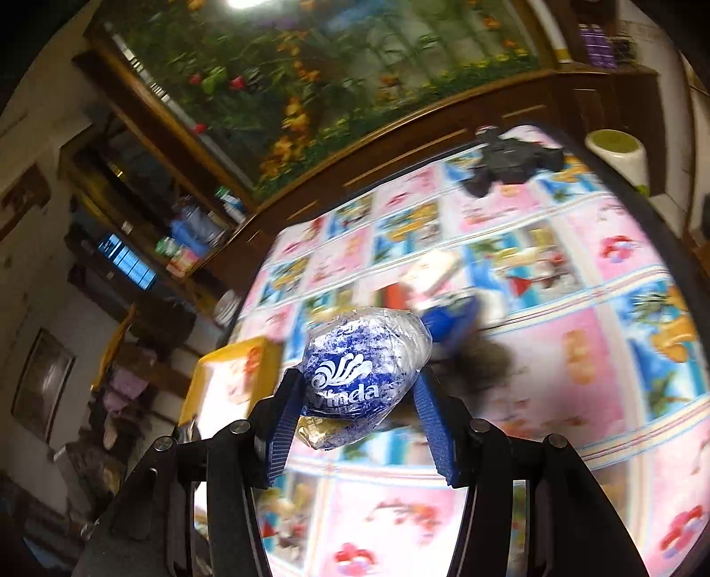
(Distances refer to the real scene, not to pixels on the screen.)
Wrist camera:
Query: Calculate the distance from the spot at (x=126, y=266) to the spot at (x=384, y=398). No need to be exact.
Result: 431 cm.
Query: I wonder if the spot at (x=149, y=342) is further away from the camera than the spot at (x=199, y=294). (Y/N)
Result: Y.
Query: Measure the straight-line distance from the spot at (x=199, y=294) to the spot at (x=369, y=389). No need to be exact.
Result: 242 cm.
